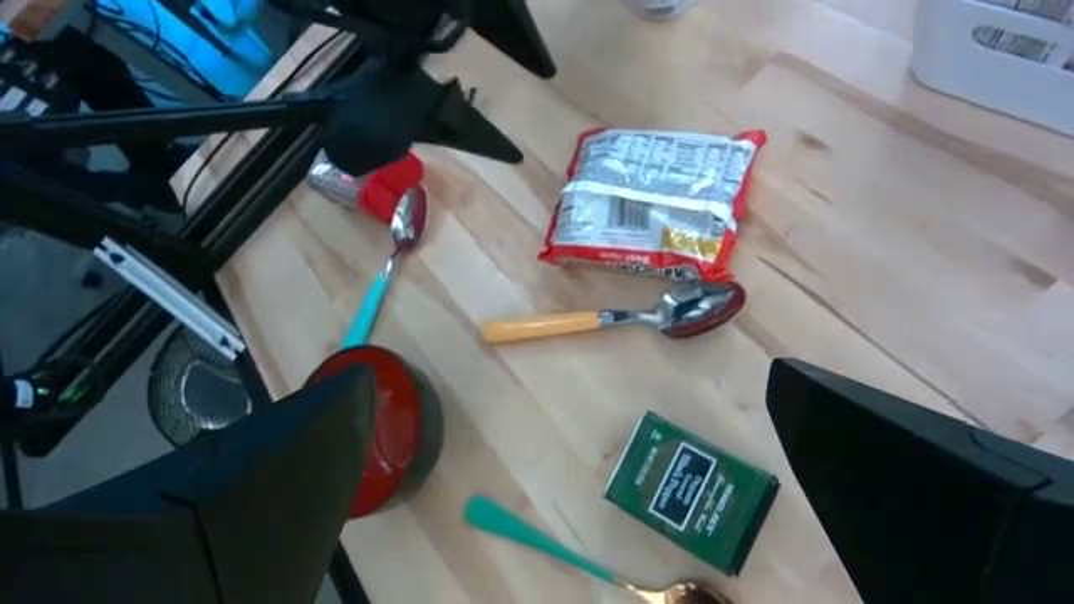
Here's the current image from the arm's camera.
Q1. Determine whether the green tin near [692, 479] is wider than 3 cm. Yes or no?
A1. Yes

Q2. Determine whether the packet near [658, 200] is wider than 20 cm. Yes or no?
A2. No

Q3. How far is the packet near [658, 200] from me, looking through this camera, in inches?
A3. 14.0 in

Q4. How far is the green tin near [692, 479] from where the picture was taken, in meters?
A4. 0.302 m

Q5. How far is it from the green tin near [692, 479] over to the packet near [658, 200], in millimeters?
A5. 172 mm

